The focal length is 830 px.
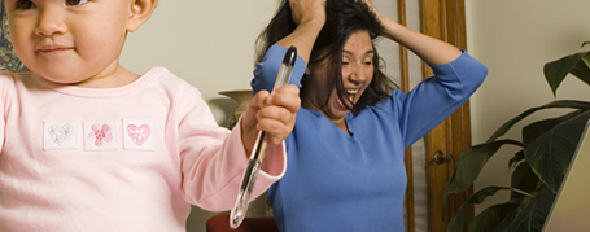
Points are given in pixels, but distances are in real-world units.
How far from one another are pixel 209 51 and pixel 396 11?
119 centimetres

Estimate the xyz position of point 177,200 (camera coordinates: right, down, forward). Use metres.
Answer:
(-0.15, 0.10, 1.02)

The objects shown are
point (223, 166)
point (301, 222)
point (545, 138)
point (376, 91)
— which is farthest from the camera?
point (545, 138)

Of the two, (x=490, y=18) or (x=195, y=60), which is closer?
(x=195, y=60)

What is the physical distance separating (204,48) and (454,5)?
1.53 m

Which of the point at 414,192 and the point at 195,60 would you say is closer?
the point at 195,60

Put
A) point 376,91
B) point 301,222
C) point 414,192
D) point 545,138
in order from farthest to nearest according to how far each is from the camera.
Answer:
point 414,192
point 545,138
point 376,91
point 301,222

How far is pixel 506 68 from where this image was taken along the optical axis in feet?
13.4

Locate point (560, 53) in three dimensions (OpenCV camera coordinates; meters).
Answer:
(1.22, -0.29, 3.81)

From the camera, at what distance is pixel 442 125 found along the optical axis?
4.27 m

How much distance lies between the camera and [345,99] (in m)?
2.04

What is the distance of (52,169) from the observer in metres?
0.94

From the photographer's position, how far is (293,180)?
1.98m

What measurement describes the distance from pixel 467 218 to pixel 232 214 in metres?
3.63

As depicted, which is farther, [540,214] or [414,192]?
[414,192]

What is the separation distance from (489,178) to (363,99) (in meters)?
2.13

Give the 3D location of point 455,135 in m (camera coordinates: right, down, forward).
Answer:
(0.82, 0.10, 4.26)

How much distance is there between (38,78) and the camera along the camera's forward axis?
1041mm

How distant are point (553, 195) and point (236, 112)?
1.16 meters

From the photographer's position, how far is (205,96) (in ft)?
10.9

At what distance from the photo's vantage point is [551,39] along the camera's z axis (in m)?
3.85

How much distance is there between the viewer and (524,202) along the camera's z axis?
3.05 metres

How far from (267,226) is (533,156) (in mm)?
1136
